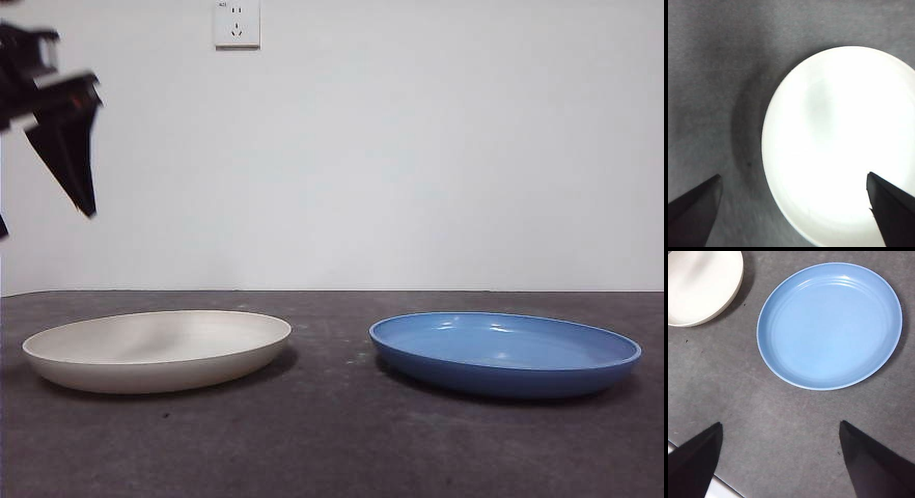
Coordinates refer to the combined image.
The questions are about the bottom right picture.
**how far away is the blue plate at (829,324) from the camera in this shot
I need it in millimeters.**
348 mm

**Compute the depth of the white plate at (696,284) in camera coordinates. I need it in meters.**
0.442 m

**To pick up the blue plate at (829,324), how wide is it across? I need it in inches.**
7.9 in

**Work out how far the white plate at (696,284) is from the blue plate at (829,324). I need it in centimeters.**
26.7 cm

